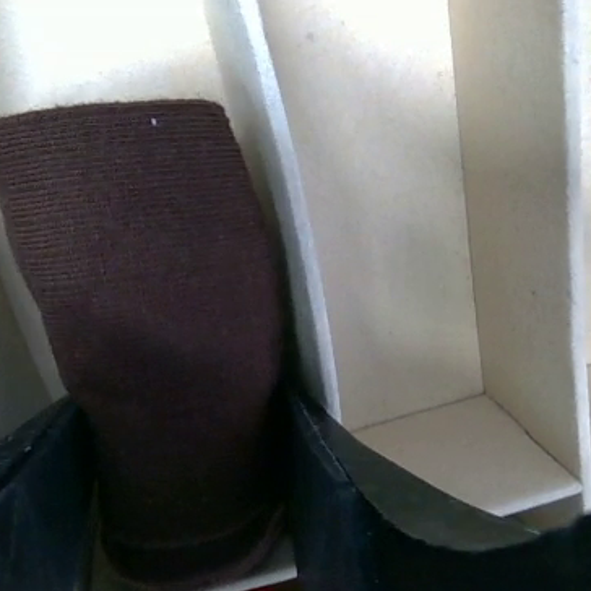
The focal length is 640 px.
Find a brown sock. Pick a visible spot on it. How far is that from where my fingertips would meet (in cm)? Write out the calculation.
Where the fingertips would meet: at (186, 401), depth ≈ 14.9 cm
Brown sock: at (137, 228), depth ≈ 10.2 cm
Ahead = object depth - fingertip depth = 10.2 - 14.9 = -4.7 cm
Right of the fingertips ≈ -0.6 cm
Down from the fingertips ≈ -3.3 cm
Total distance = sqrt(ahead^2 + right^2 + down^2) = sqrt((-4.7)^2 + (-0.6)^2 + (-3.3)^2) = 5.8 cm
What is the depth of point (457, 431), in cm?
16.5
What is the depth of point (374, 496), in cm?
8.3
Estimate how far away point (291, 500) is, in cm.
13.7
